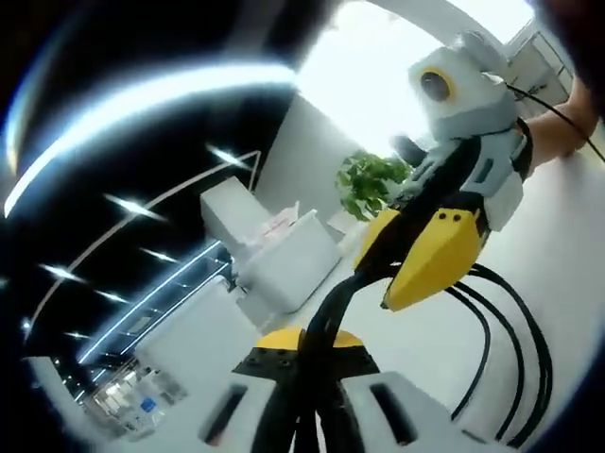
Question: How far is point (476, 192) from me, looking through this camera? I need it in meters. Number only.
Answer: 0.072

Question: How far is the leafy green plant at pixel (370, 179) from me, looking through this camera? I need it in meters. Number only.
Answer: 0.835

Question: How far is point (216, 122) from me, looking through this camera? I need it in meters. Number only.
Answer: 2.191

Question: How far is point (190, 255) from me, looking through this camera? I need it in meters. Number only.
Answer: 4.137

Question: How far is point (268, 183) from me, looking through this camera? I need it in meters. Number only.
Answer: 3.841

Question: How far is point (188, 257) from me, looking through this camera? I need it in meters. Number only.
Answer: 4.121

